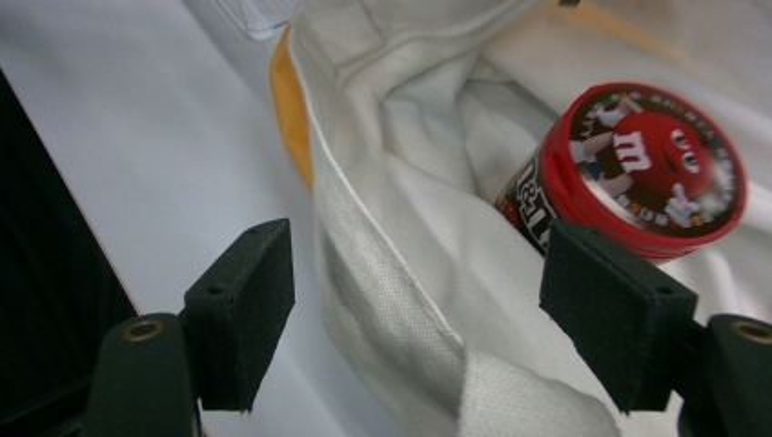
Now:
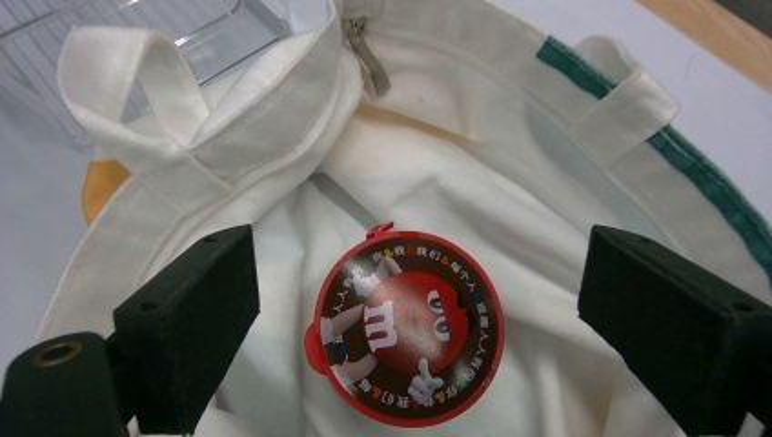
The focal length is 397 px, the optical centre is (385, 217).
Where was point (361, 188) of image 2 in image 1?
[537, 80]
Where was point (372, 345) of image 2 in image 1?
[626, 166]
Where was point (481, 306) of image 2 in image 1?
[722, 151]
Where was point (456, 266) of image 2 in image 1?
[691, 116]
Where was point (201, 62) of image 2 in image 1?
out of view
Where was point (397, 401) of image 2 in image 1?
[655, 218]
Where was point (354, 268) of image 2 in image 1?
[595, 104]
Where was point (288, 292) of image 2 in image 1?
[462, 170]
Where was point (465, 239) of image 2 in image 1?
hidden
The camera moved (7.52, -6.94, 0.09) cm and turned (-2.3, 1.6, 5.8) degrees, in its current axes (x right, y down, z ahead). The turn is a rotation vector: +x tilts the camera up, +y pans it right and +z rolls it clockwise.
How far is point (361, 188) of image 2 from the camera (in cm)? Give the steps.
Match in image 1: (537, 80)
Lens distortion: small
With the camera's turn undone = (537, 80) rotated by (2.3, -1.6, -5.8) degrees = (511, 49)
Shift in x = 511 - 361 = 150 px
Pixels from centre = 511 - 385 = 126 px
Depth = (focal length * move right - pixels from centre * move ahead) / shift = (397 * 7.52 - 126 * 0.09) / 150 = (2985.44 - 11.34) / 150 = 2974.1 / 150 = 19.8 cm
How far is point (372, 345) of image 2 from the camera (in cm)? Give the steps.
Match in image 1: (626, 166)
Lens distortion: small
With the camera's turn undone = (626, 166) rotated by (2.3, -1.6, -5.8) degrees = (606, 127)
Shift in x = 606 - 372 = 234 px
Pixels from centre = 606 - 385 = 221 px
Depth = (focal length * move right - pixels from centre * move ahead) / shift = (397 * 7.52 - 221 * 0.09) / 234 = (2985.44 - 19.89) / 234 = 2965.55 / 234 = 12.7 cm
